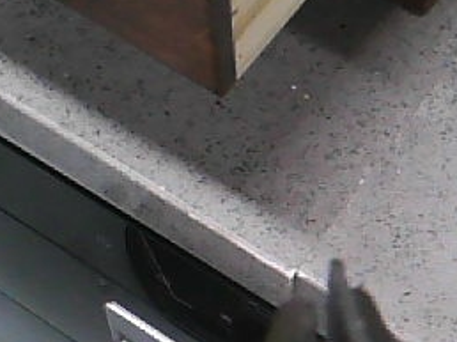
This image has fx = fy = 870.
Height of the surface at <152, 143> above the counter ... 0.0 cm.
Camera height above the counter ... 35.3 cm.
